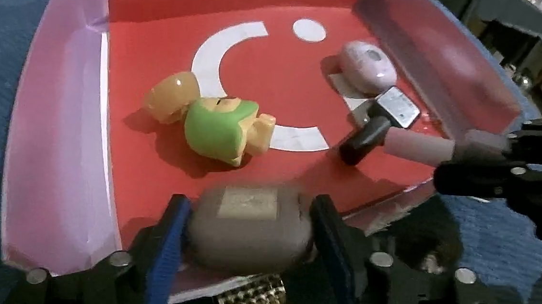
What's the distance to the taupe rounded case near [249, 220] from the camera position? ~9.9 centimetres
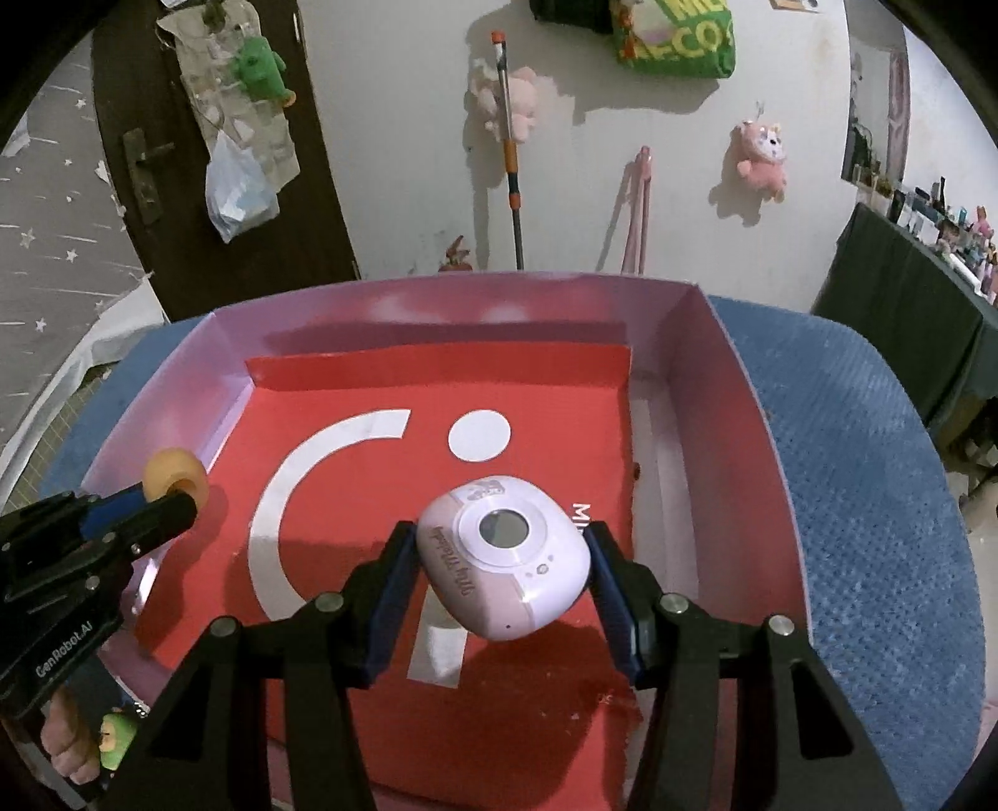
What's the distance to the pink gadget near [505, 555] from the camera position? ~9.7 centimetres
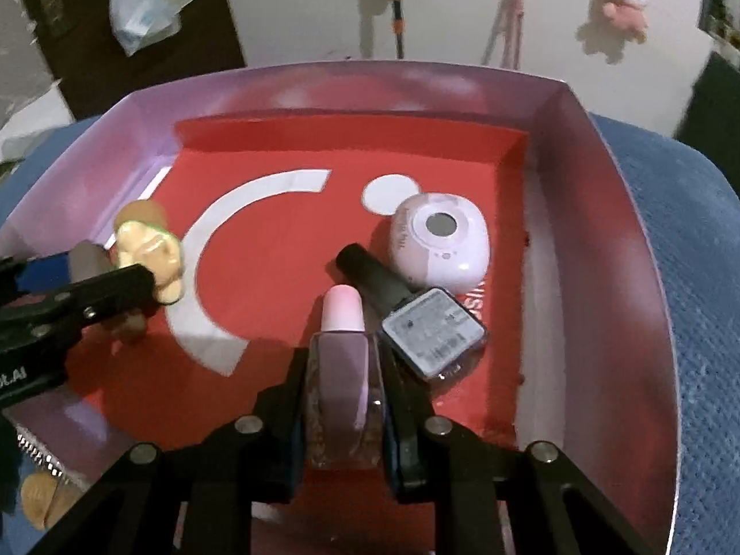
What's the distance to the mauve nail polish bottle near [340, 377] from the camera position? ~9.4 centimetres
